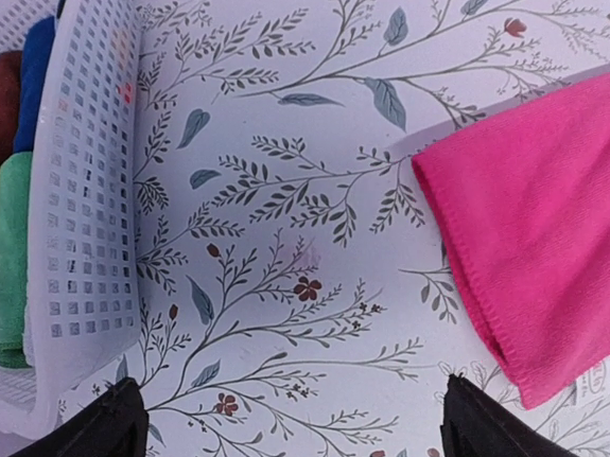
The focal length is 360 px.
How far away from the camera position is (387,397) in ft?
0.571

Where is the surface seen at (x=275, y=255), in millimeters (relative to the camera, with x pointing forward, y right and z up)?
(203, -17, -15)

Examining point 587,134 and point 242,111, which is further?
point 242,111

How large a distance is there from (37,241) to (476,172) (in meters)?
0.203

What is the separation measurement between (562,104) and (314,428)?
0.738ft

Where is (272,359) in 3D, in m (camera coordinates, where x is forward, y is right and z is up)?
(0.196, -0.018, -0.075)

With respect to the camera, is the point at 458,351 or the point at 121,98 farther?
the point at 121,98

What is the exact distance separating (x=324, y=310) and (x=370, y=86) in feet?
0.425

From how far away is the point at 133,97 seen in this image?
0.241 metres

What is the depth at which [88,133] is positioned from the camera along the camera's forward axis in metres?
0.179

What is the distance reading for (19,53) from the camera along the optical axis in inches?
9.96

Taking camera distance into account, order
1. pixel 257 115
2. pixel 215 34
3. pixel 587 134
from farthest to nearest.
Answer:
1. pixel 215 34
2. pixel 257 115
3. pixel 587 134

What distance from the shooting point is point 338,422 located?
0.180m

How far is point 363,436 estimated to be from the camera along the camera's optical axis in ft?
0.573

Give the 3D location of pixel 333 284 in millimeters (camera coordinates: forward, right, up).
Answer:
(191, 15, -30)

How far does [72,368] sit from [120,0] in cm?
25.7

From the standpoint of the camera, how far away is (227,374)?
204mm

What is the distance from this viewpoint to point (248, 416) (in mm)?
196

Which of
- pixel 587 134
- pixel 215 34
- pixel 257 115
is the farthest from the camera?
pixel 215 34

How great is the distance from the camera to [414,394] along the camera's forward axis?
0.557ft

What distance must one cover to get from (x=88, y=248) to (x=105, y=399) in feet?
0.397

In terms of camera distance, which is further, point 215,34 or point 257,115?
point 215,34

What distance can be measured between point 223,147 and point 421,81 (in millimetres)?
128
